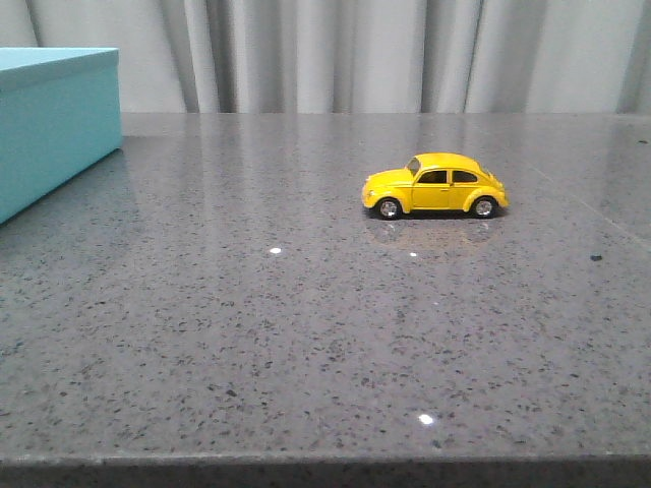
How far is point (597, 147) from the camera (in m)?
0.778
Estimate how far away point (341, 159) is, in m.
0.865
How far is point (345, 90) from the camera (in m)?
0.817
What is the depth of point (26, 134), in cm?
36.5
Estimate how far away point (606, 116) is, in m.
0.757
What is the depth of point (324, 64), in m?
0.730
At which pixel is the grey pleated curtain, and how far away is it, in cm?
(178, 57), 78.9 cm
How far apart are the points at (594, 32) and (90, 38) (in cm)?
73.9
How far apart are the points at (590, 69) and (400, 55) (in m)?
0.291
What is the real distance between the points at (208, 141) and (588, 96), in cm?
58.4
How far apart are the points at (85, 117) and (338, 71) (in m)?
0.451
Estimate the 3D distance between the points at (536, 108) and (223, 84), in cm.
51.6
